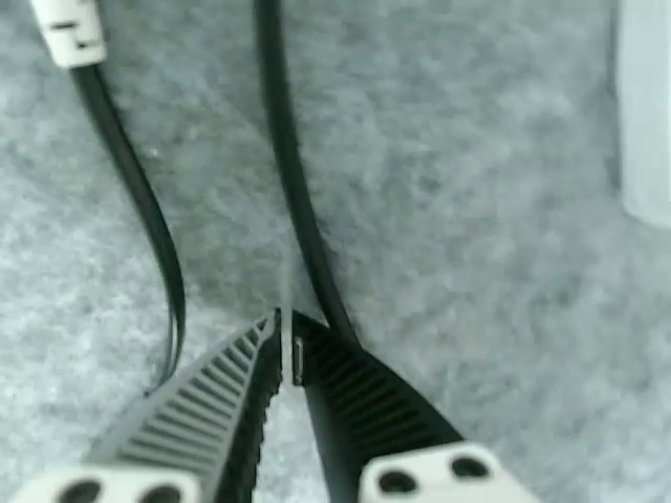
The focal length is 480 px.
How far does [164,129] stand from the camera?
89mm

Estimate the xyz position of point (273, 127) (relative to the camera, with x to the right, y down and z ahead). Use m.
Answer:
(-0.010, -0.023, 0.090)

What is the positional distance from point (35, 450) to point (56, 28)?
0.107m

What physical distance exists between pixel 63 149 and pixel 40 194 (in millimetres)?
11

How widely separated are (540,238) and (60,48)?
0.099 meters

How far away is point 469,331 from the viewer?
0.387 feet

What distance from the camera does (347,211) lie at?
9.9 cm

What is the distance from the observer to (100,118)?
8.6 cm

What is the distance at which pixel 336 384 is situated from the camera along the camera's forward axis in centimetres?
9.4

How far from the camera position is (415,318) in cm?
11.5

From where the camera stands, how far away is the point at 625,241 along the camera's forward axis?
0.350 ft

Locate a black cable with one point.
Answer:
(295, 189)

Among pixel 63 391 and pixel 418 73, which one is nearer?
pixel 418 73

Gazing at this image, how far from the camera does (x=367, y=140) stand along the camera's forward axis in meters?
0.092

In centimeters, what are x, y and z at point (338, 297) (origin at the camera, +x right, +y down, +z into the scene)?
(0.3, 1.2, 11.0)

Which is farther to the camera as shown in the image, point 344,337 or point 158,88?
point 344,337

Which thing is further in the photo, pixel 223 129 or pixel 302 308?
pixel 302 308

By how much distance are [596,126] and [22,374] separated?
5.42 inches
